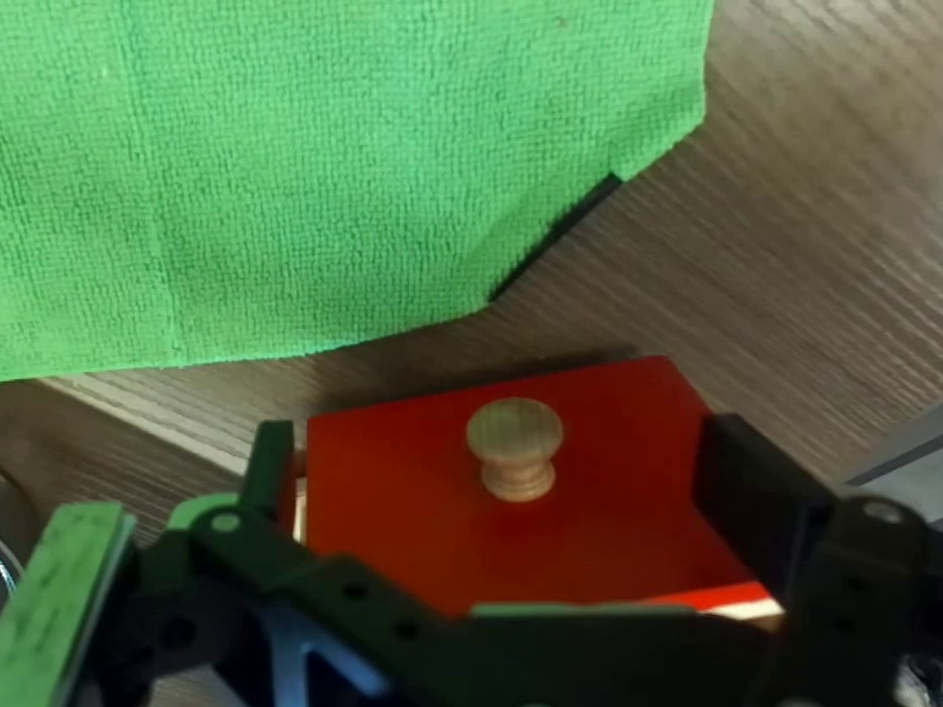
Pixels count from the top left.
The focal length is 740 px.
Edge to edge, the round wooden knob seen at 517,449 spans 0.021 metres.
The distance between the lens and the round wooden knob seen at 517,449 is 0.174 metres.
